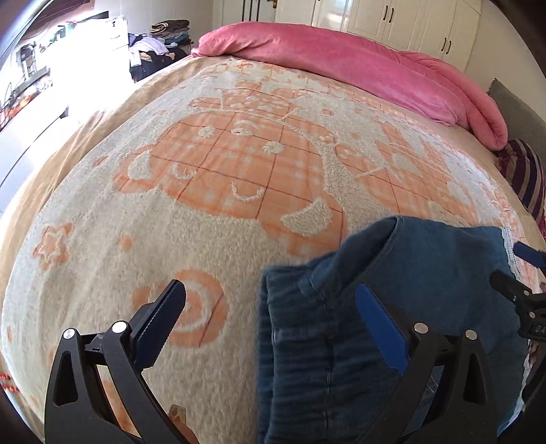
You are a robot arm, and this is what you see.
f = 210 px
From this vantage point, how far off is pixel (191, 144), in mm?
Approximately 227 mm.
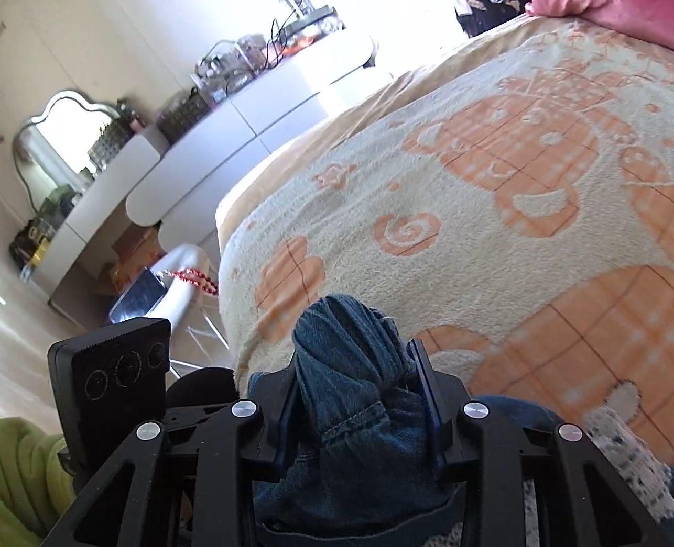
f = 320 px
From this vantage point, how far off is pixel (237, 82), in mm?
Approximately 1220 mm.
